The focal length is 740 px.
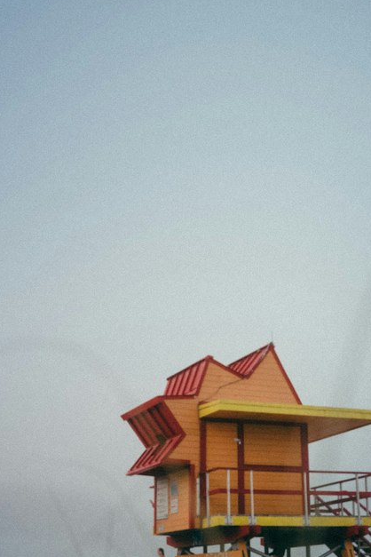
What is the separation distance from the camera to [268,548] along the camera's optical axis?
19.4m

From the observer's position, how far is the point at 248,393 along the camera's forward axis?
18785 millimetres

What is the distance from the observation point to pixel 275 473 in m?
17.8

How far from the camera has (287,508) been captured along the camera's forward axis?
17.7m

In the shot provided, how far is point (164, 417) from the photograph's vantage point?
17789mm

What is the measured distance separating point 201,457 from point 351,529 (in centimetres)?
418

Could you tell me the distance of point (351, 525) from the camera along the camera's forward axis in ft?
56.6

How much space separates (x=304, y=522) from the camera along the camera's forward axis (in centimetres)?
1658

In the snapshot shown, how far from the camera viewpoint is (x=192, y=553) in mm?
18345

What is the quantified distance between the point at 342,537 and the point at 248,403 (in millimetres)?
4357

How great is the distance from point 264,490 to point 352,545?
2.88 m

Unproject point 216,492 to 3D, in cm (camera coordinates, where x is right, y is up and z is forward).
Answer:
(74, -529, 1717)

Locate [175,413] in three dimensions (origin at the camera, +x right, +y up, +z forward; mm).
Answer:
(-235, -3440, 17700)

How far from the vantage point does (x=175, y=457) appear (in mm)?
17577

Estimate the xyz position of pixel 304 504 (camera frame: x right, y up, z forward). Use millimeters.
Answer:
(2926, -5641, 17282)
